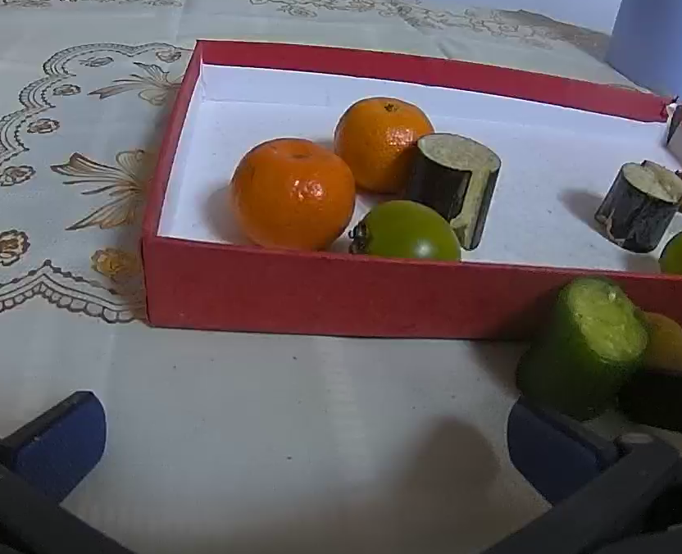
[request] Is distance camera to the point at (219,279) smaller than 34 centimeters? (yes/no)
[reply] yes
[request] What's the camera depth reading for the point at (46,50)?
[reply] 36.6 centimeters
[request] camera to the point at (590,486) distance pls
[reply] 8.1 centimeters
